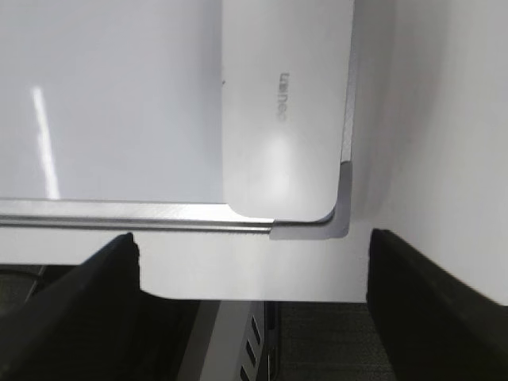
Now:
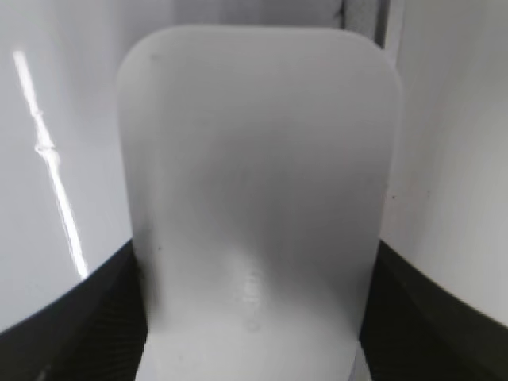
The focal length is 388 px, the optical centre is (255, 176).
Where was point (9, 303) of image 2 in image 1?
out of view
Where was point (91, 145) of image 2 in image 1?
out of view
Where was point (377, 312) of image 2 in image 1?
on the gripper
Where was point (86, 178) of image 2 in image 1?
out of view
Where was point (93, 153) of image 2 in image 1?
out of view
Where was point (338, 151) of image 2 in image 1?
out of view
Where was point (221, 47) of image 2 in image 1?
out of view
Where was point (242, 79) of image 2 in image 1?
out of view
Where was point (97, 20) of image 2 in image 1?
out of view
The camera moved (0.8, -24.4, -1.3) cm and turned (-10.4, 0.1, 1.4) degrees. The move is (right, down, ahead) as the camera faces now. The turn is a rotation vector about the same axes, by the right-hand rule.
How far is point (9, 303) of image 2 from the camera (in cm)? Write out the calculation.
Same point in image 1: out of view, so can't triangulate
Depth by eye ≈ 18.8 cm
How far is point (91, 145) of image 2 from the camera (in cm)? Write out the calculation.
Same point in image 1: out of view, so can't triangulate
Depth by eye ≈ 14.7 cm
